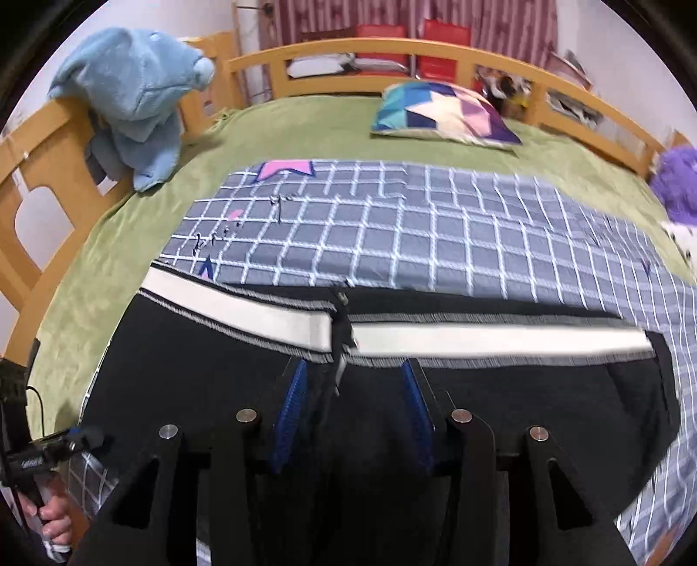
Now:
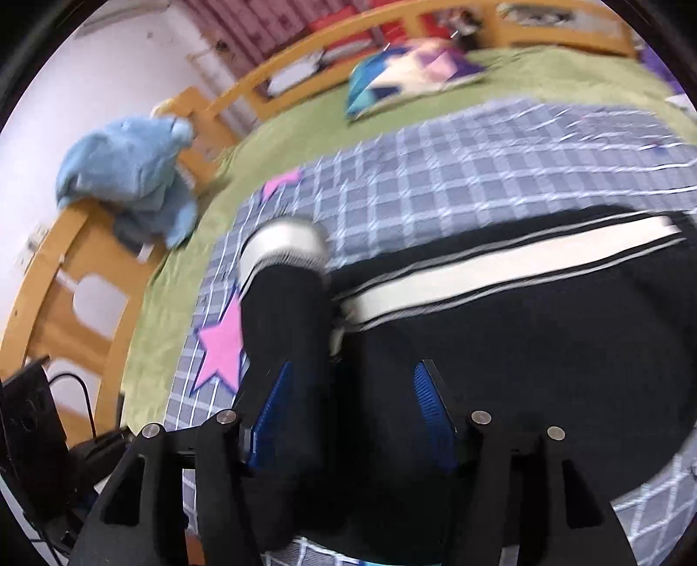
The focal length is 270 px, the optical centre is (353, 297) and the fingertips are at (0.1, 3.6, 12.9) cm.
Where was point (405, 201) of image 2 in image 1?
[432, 241]
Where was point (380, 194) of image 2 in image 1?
[405, 224]
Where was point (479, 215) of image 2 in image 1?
[503, 284]
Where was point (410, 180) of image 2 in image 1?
[438, 222]
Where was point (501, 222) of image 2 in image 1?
[520, 297]
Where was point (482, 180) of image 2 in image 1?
[505, 250]
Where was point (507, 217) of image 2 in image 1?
[526, 294]
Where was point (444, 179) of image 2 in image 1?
[470, 234]
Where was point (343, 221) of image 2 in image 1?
[362, 236]
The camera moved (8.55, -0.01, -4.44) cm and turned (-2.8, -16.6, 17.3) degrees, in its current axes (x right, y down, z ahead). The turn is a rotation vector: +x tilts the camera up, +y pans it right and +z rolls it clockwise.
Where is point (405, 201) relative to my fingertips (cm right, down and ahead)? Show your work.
In image 1: (432, 241)
Lens distortion: small
With the camera's turn undone = (432, 241) rotated by (2.8, 16.6, -17.3) degrees = (501, 182)
Parallax in x = 501 - 405 = 96 px
Pixels from centre = 501 - 353 = 148 px
Depth = (focal length * move right - pixels from centre * move ahead) / parallax = (270 * 8.55 - 148 * (-4.44)) / 96 = (2308.5 - (-657.12)) / 96 = 2965.62 / 96 = 30.9 cm
Right of the camera ≈ 6.3 cm
Down from the camera ≈ -11.7 cm
From the fingertips = (right, down, depth) - fingertips = (6.3, -11.7, 30.9) - (0.1, 3.6, 12.9) = (6.2, -15.3, 18.0) cm
Between the fingers? no
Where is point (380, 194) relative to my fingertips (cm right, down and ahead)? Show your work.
In image 1: (405, 224)
Lens distortion: small
With the camera's turn undone = (405, 224) rotated by (2.8, 16.6, -17.3) degrees = (464, 176)
Parallax in x = 464 - 380 = 84 px
Pixels from centre = 464 - 353 = 111 px
Depth = (focal length * move right - pixels from centre * move ahead) / parallax = (270 * 8.55 - 111 * (-4.44)) / 84 = (2308.5 - (-492.84)) / 84 = 2801.34 / 84 = 33.3 cm
Right of the camera ≈ 3.5 cm
Down from the camera ≈ -13.4 cm
From the fingertips = (right, down, depth) - fingertips = (3.5, -13.4, 33.3) - (0.1, 3.6, 12.9) = (3.4, -17.0, 20.4) cm
Between the fingers? no
